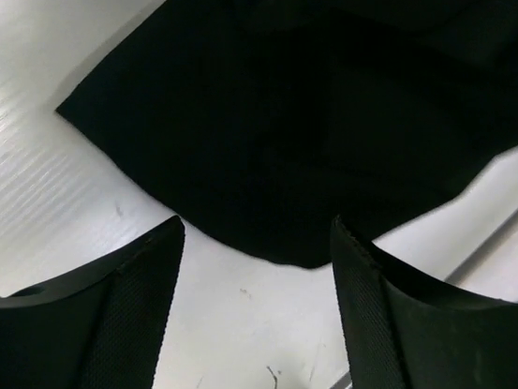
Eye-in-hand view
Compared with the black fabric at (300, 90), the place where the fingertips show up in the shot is lower.
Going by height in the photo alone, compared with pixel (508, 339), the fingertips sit higher.
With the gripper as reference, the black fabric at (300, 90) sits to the right.
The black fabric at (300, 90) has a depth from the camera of 0.20 metres.
